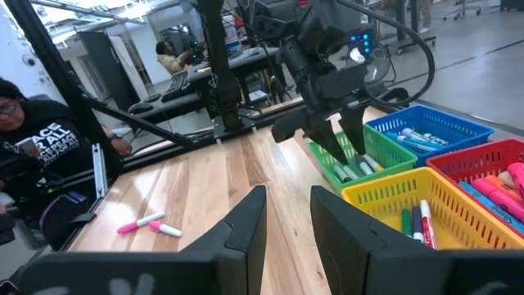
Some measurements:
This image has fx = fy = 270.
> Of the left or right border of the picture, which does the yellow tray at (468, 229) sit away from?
left
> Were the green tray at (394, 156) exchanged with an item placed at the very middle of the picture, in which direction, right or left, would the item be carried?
right
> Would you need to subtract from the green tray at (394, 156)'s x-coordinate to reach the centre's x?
yes
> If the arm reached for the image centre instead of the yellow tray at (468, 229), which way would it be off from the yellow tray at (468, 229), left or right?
left
